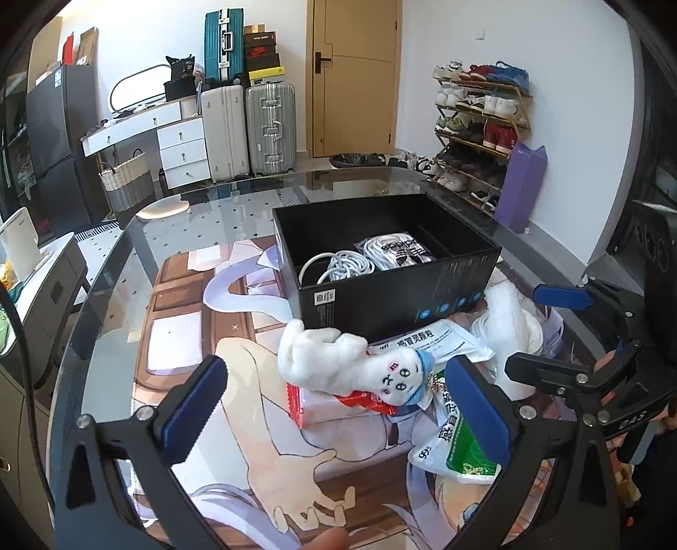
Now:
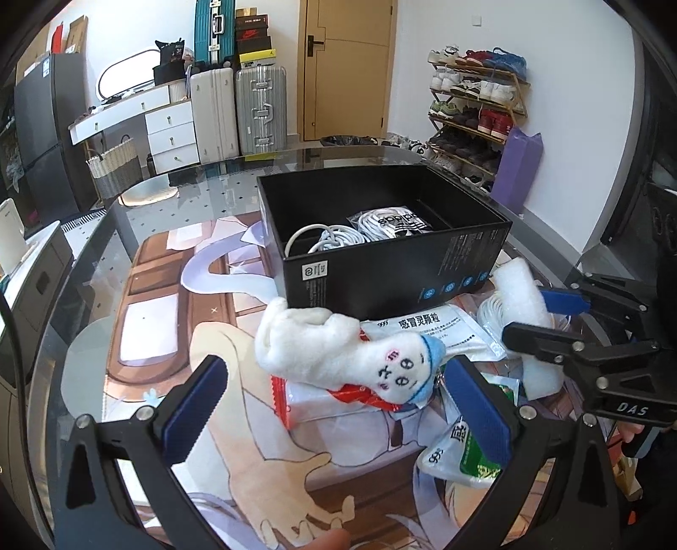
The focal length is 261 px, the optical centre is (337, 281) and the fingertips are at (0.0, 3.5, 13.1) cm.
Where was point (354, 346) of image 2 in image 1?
[363, 360]
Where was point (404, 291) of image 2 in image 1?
[402, 312]
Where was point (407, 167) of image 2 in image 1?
[408, 196]
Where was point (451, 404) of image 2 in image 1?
[441, 409]
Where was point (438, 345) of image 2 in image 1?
[429, 358]
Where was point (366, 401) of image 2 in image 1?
[367, 406]
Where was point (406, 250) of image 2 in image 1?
[404, 278]
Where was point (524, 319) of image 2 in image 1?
[507, 336]
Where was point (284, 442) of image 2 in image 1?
[297, 440]
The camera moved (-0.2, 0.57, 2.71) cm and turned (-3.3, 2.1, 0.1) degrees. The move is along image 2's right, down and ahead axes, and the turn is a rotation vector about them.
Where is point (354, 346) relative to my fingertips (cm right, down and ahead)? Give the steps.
Same point in image 1: (363, 360)
Lens distortion: small
With the camera's turn undone = (363, 360) rotated by (3.3, -2.1, -0.1) degrees = (353, 344)
Parallax in y = 344 - 346 = -2 px, too small to triangulate
Estimated depth ≈ 11.4 cm
Right of the camera = (x - centre x) · depth / focal length = (354 - 337) · 11.4 / 261 = 0.7 cm
Down from the camera = (y - centre y) · depth / focal length = (346 - 281) · 11.4 / 261 = 2.8 cm
From the fingertips = (right, down, depth) - fingertips = (0.7, 2.8, 11.4) - (0.0, 3.5, 13.1) = (0.7, -0.7, -1.7) cm
Would the fingertips close on that exact spot? yes
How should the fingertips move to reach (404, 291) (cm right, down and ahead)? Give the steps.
Same point in image 1: (402, 312)
Lens distortion: small
With the camera's turn undone = (402, 312) rotated by (3.3, -2.1, -0.1) degrees = (392, 297)
Parallax in x = 392 - 404 = -12 px
Pixels from centre = 392 - 337 = 55 px
Depth = (focal length · move right - pixels from centre · move ahead) / parallax = (261 · (-0.2) - 55 · 2.71) / (-12) = (-52.2 - 149.05) / (-12) = -201.25 / (-12) = 16.8 cm
Right of the camera = (x - centre x) · depth / focal length = (404 - 337) · 16.8 / 261 = 4.3 cm
Down from the camera = (y - centre y) · depth / focal length = (291 - 281) · 16.8 / 261 = 0.6 cm
From the fingertips = (right, down, depth) - fingertips = (4.3, 0.6, 16.8) - (0.0, 3.5, 13.1) = (4.3, -2.9, 3.7) cm
Would the fingertips close on that exact spot? no
